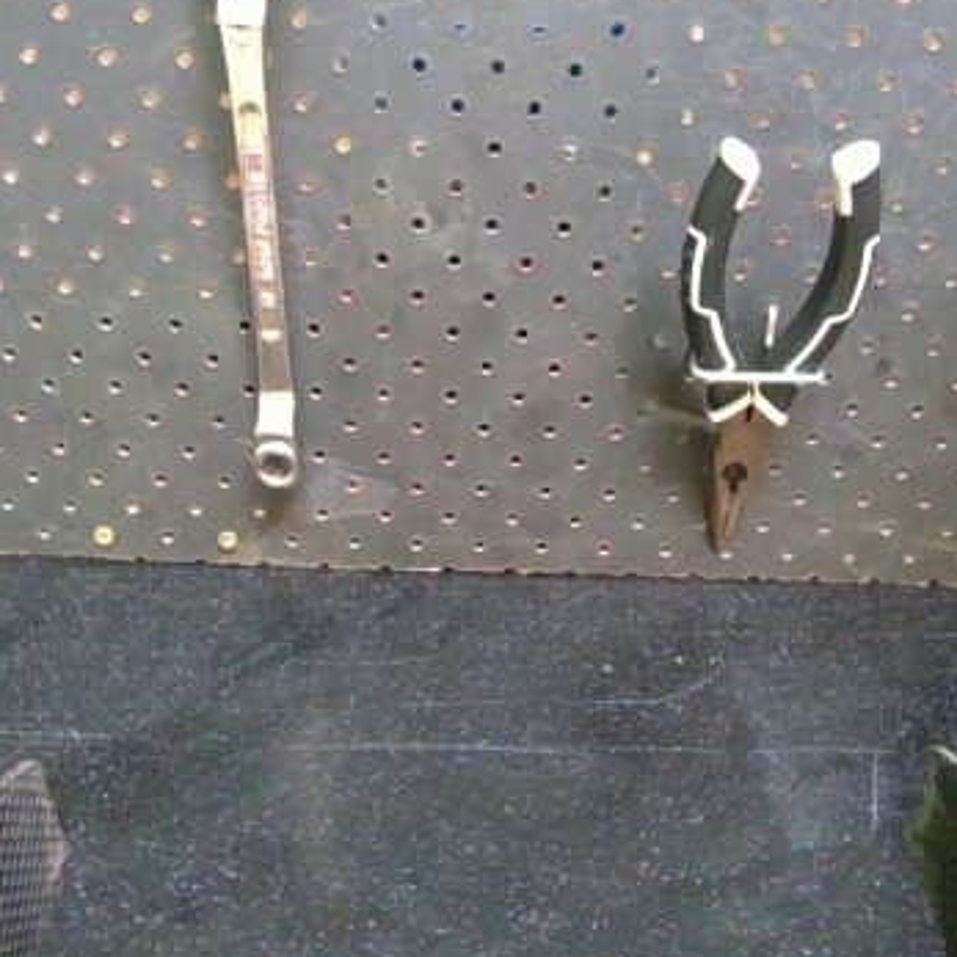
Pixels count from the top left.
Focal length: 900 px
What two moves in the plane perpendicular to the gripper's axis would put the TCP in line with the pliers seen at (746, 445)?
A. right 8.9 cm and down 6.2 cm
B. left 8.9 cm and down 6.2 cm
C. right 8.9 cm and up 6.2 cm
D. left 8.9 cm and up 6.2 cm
A. right 8.9 cm and down 6.2 cm

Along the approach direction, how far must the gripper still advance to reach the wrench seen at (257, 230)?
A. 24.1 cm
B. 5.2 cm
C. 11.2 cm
A. 24.1 cm

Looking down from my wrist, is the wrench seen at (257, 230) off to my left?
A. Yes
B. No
A. Yes

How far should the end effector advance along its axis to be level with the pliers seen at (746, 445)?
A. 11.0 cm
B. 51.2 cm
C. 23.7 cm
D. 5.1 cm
C. 23.7 cm

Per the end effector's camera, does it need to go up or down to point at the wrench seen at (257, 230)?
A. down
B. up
B. up

